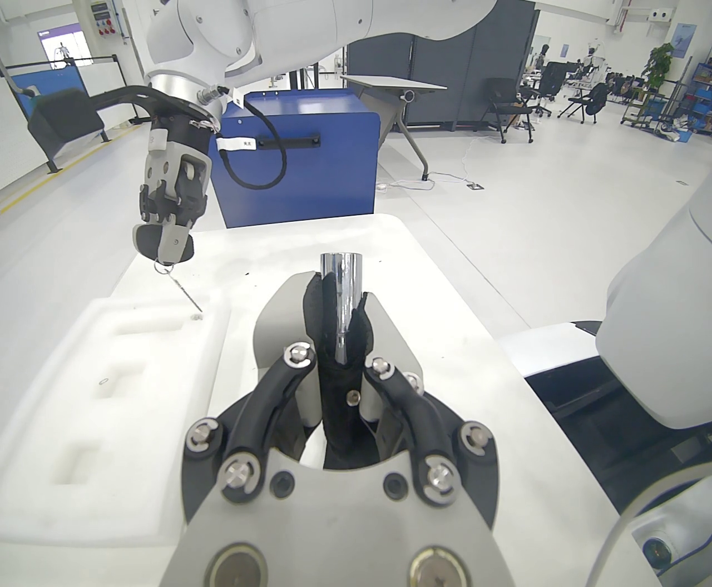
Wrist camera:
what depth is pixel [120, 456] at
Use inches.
9.3
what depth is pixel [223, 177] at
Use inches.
24.9
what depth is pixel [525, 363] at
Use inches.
24.8
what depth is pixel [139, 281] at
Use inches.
19.0
